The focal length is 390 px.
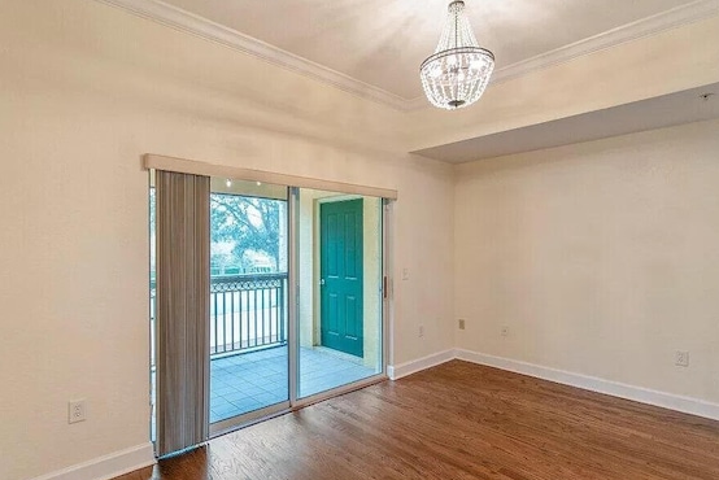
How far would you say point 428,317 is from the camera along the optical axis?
462 cm

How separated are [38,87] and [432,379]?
13.2 feet

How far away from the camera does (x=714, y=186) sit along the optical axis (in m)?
3.33

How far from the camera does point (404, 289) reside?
431cm

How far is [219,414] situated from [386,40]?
10.3 ft

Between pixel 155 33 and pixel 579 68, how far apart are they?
3104 millimetres

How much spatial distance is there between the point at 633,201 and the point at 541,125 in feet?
3.87

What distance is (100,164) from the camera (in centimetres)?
230

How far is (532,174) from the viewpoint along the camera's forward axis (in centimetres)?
437

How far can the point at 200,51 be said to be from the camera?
2.75 meters

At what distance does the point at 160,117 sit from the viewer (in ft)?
8.33

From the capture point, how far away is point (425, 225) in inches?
181

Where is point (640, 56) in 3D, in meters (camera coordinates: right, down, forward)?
(1.97, -1.29, 2.90)

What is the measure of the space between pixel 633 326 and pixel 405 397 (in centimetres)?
220

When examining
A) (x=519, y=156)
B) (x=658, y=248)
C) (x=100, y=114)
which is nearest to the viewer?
(x=100, y=114)

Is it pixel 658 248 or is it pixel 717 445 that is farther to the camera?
pixel 658 248

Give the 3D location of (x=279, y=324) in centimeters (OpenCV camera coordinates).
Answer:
(-73, 77, 348)

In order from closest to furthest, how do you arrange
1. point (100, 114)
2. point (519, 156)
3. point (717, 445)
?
point (100, 114) < point (717, 445) < point (519, 156)

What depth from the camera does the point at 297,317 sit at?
343cm

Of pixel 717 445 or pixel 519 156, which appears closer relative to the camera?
pixel 717 445

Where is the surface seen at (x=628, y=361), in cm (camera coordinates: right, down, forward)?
(248, 113, 371)

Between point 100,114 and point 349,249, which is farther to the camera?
point 349,249

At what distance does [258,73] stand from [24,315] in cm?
227
